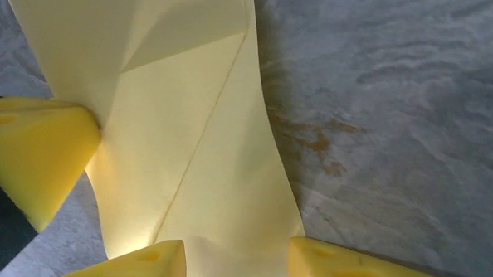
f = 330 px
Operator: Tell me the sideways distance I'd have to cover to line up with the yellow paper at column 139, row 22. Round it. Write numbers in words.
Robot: one inch left
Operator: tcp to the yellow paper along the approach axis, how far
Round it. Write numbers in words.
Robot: one inch
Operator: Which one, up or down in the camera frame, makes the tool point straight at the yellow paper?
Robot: up
